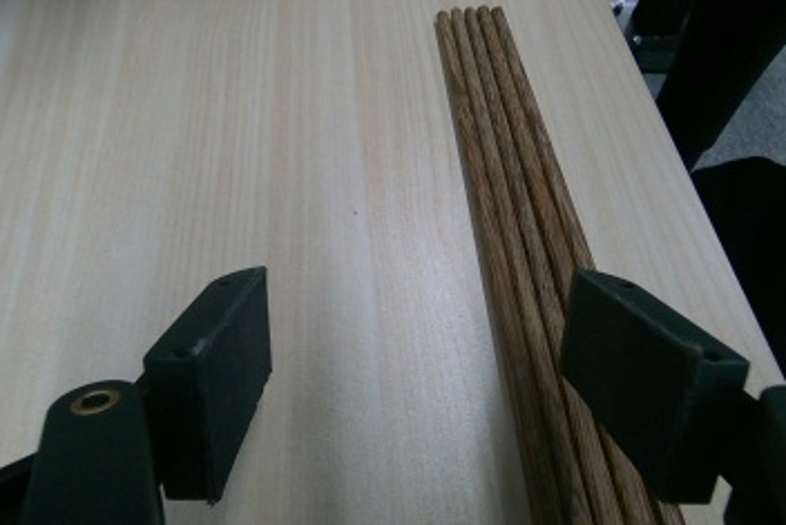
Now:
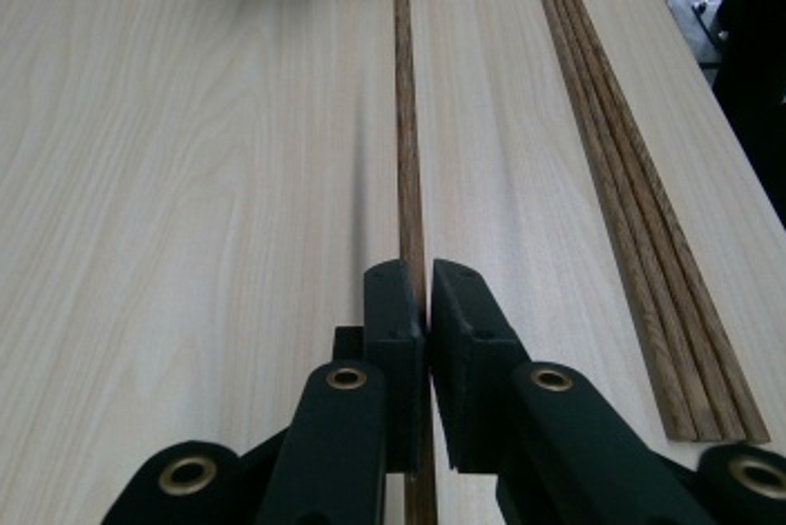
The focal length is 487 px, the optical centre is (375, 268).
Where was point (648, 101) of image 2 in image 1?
[610, 213]
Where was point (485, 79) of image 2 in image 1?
[358, 159]
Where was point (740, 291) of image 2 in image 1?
out of view
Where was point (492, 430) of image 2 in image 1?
on the gripper
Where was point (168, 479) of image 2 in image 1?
on the gripper
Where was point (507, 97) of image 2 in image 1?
[393, 196]
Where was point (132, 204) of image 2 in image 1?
out of view
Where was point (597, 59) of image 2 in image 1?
[533, 133]
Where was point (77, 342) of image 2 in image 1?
out of view
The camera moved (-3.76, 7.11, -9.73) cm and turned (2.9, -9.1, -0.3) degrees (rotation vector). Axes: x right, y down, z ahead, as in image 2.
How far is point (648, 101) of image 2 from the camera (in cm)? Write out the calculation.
In image 1: (610, 213)
Lens distortion: small
With the camera's turn undone = (610, 213) rotated by (-2.9, 9.1, 0.3) degrees = (713, 235)
Disparity in y = 235 - 101 = 134 px
Pixels from centre = 235 - 268 = -33 px
Depth = (focal length * move down - pixels from centre * move ahead) / disparity = (487 * 7.11 - (-33) * (-9.73)) / 134 = (3462.57 - 321.09) / 134 = 3141.48 / 134 = 23.4 cm
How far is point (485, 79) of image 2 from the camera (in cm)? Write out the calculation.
In image 1: (358, 159)
Lens distortion: small
With the camera's turn undone = (358, 159) rotated by (-2.9, 9.1, 0.3) degrees = (436, 184)
Disparity in y = 184 - 79 = 105 px
Pixels from centre = 184 - 268 = -84 px
Depth = (focal length * move down - pixels from centre * move ahead) / disparity = (487 * 7.11 - (-84) * (-9.73)) / 105 = (3462.57 - 817.32) / 105 = 2645.25 / 105 = 25.2 cm
